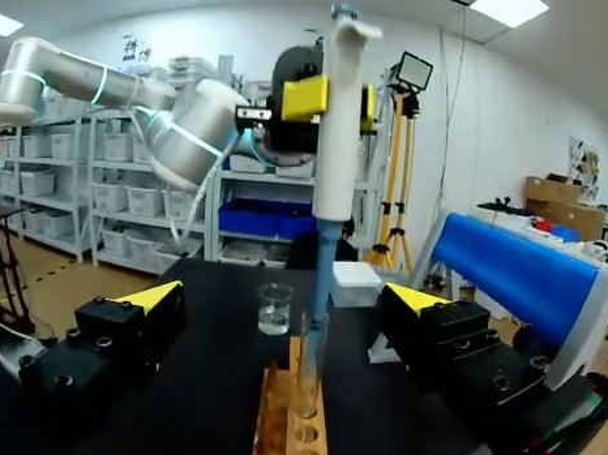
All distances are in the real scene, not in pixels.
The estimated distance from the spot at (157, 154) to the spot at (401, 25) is 2.79 metres.
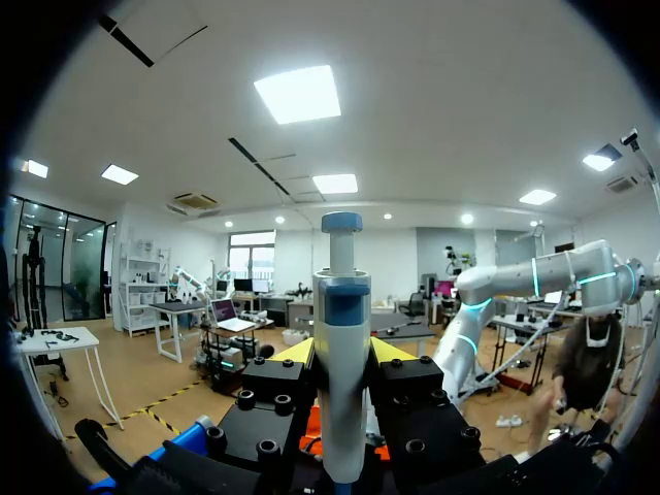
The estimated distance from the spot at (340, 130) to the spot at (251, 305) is 4.53 metres.
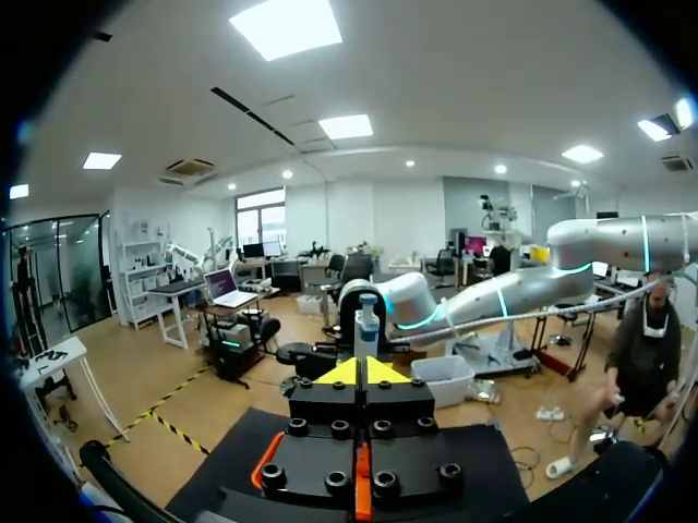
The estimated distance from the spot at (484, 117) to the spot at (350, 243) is 3.72 metres.
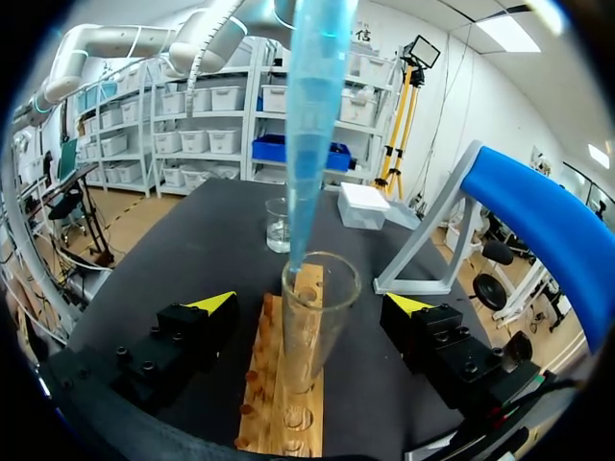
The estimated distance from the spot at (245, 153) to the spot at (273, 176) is 0.39 metres.
